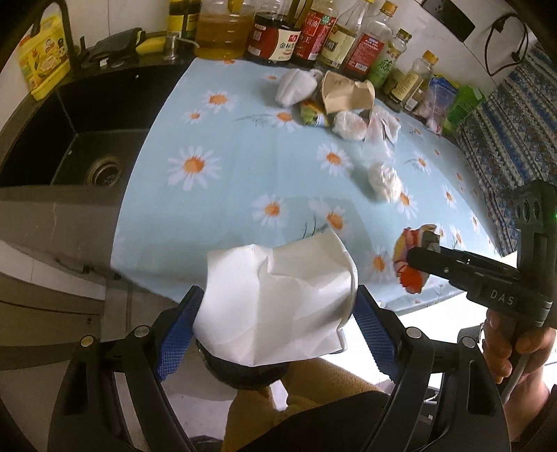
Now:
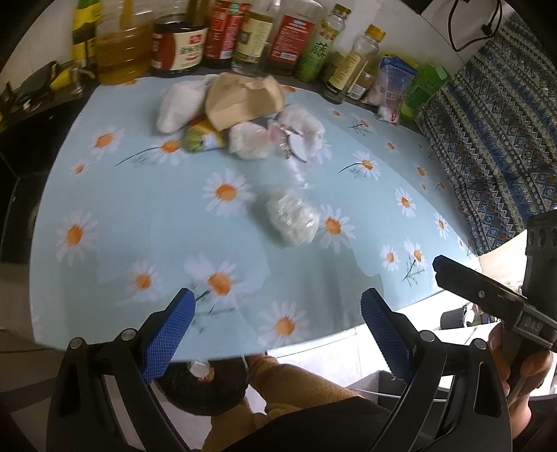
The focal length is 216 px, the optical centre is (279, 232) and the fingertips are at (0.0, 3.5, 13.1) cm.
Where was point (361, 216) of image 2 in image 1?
[420, 197]
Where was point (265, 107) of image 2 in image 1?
[362, 103]
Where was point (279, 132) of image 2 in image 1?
[378, 121]
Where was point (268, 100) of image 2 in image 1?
[369, 98]
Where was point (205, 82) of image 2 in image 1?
[313, 74]
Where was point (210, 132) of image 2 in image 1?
[320, 113]
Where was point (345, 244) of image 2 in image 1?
[413, 214]
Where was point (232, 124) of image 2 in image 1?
[338, 111]
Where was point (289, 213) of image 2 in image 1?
[386, 176]
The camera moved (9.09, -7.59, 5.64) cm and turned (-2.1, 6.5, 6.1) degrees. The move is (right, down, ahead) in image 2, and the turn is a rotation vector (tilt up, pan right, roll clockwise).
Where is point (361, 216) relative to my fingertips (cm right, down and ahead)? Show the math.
Match in image 1: (420, 197)
Lens distortion: too large to triangulate
Depth by eye ~ 28.7 cm
Right of the camera ~ 11.5 cm
Down from the camera ~ -2.3 cm
Offset = (right, down, depth) - fingertips = (11.5, -2.3, 28.7) - (0.0, 3.5, 13.1) = (11.5, -5.8, 15.6) cm
Would closing now pinch that exact spot? no
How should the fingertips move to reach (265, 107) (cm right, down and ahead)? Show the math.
Match in image 1: (362, 103)
Lens distortion: too large to triangulate
Depth by eye ~ 21.3 cm
Right of the camera ~ -1.6 cm
Down from the camera ~ -14.0 cm
Offset = (right, down, depth) - fingertips = (-1.6, -14.0, 21.3) - (0.0, 3.5, 13.1) = (-1.6, -17.5, 8.2) cm
Would closing now pinch that exact spot? no
